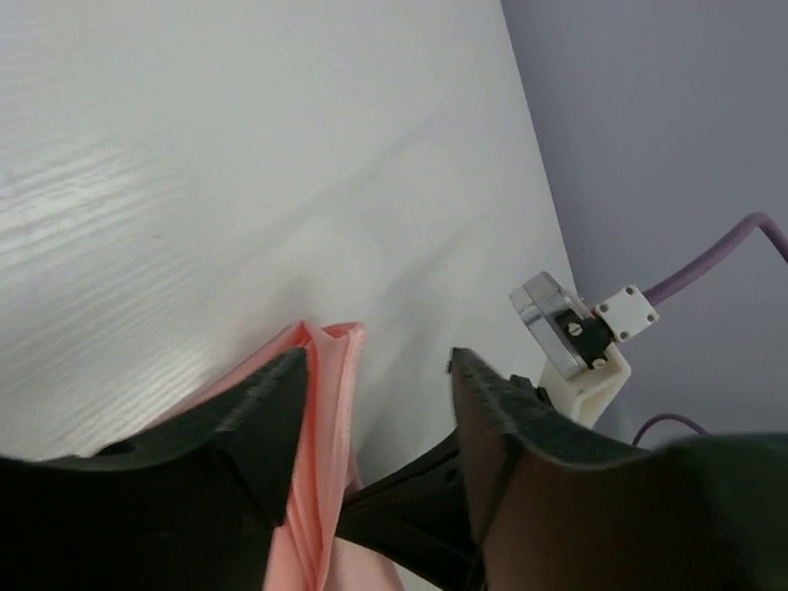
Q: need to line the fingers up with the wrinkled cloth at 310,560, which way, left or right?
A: Left, I think.
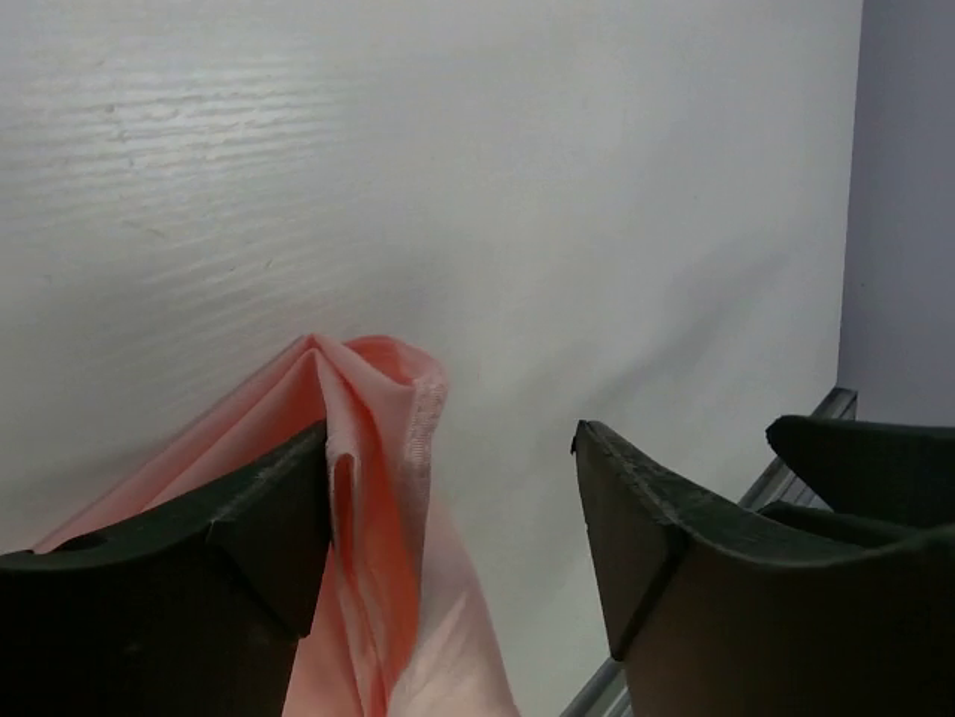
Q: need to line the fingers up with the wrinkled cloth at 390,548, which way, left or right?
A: Left, I think.
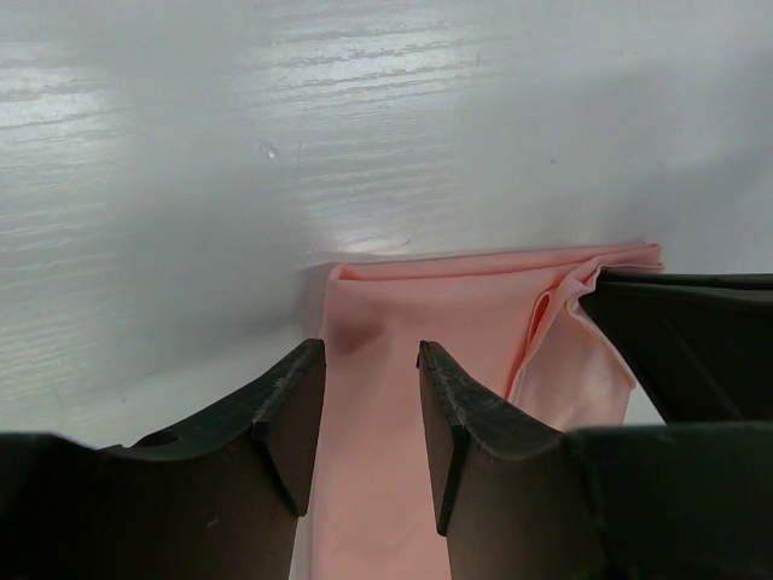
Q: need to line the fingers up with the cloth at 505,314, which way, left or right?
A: Right, I think.
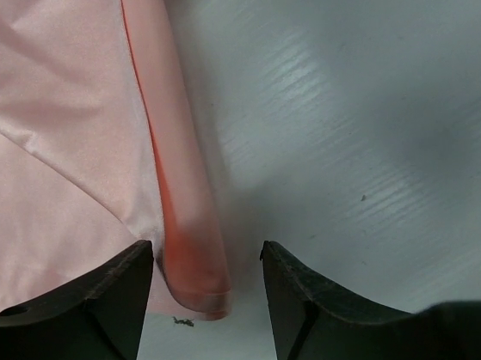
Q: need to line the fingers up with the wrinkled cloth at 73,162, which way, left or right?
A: Left, I think.
